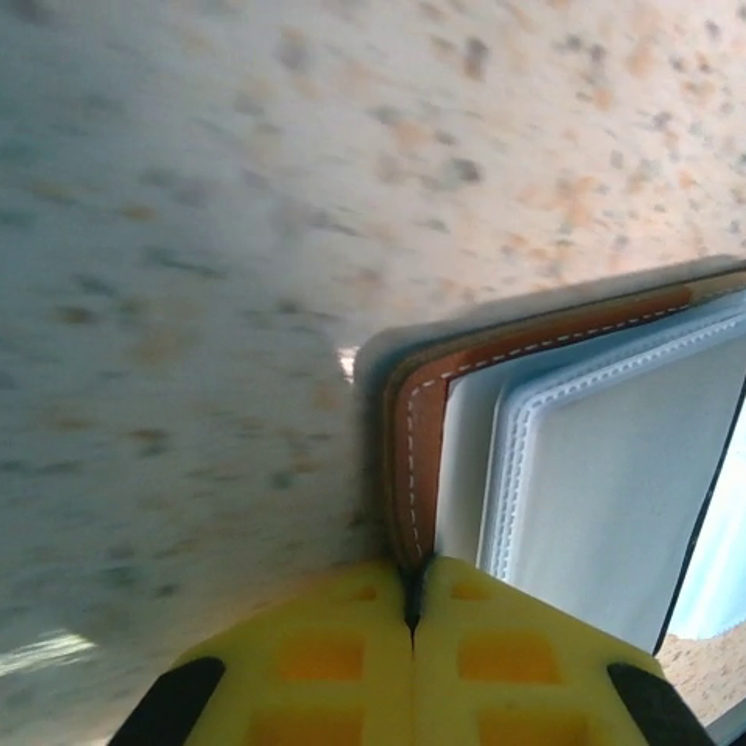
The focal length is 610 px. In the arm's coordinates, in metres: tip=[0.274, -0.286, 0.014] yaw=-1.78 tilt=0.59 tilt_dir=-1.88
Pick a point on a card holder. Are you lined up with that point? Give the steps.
Card holder: at (577, 467)
Going straight down, the gripper lands at: (398, 575)
Offset right in the image ≈ 0.025 m
Offset up in the image ≈ 0.019 m
Image right, in the arm's axes = (cos(yaw), sin(yaw)) = (cos(-1.78), sin(-1.78)) = (-0.208, -0.978)
Image up, in the arm's axes = (-sin(yaw), cos(yaw)) = (0.978, -0.208)
Move = offset right × image right + offset up × image up = 0.025 × (-0.208, -0.978) + 0.019 × (0.978, -0.208) = (0.013, -0.028) m
New position = tip + move = (0.274, -0.286) + (0.013, -0.028) = (0.287, -0.314) m
Distance to move = √(0.013² + (-0.028)²) = 0.031 m
Lined up (within 0.02 m)? 0.031 ≥ 0.02, so no
